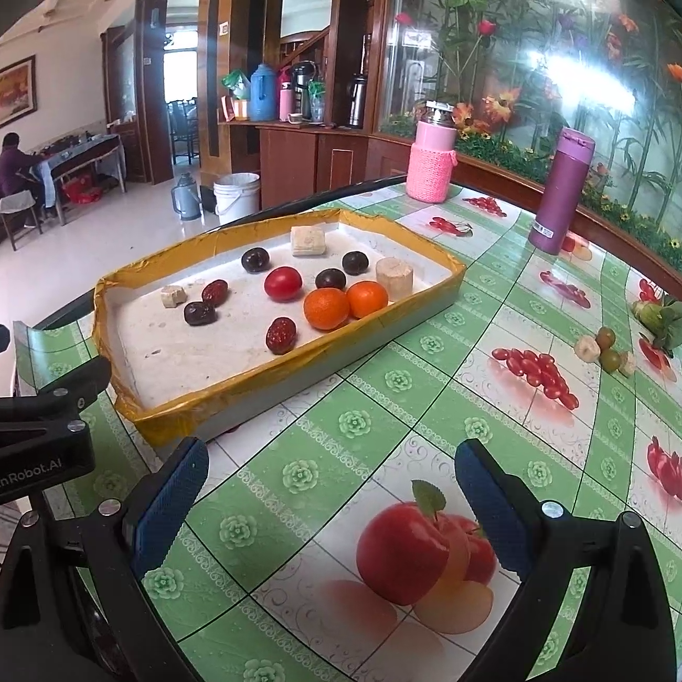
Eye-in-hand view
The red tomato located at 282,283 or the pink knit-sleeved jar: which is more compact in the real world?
the red tomato
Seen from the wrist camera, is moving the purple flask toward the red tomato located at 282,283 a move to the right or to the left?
left
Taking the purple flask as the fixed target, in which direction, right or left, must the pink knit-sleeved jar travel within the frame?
right
